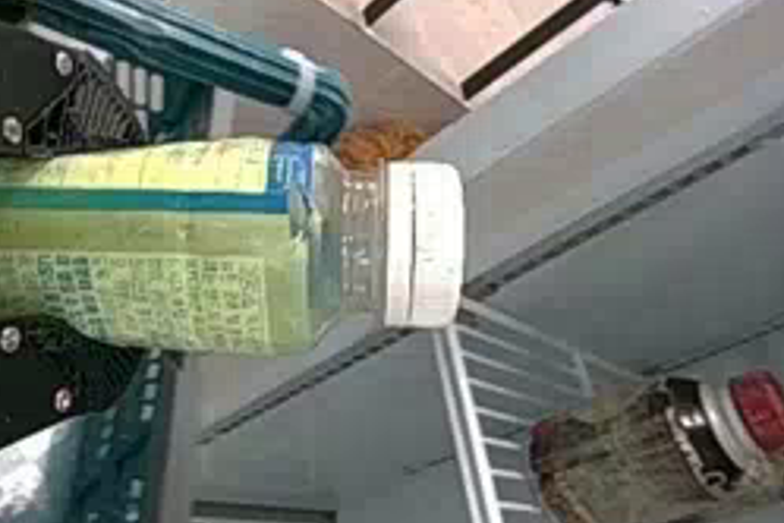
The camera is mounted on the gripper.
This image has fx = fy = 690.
Keeping the bottle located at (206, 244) where it is, which way must the white cap located at (423, 187) be moved to reach it, right or left? Answer: Left
is the white cap located at (423, 187) too wide for a gripper opening of 40 mm? Answer: No
